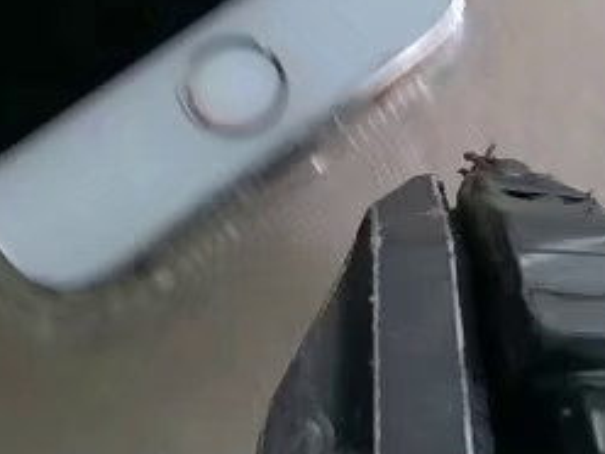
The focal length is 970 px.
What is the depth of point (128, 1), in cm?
10.7
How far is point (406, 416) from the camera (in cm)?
6.0
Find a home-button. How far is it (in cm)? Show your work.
Pixel: (237, 81)
Edges: (196, 63), (274, 114)
Span in pixels = √((274 − 196)² + (114 − 63)²) = 93 px
Actual span ≈ 1.0 cm
Depth = focal length × actual span ÷ span in pixels = 970 × 1.0 ÷ 93 = 10.4 cm
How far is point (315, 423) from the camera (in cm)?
6.2
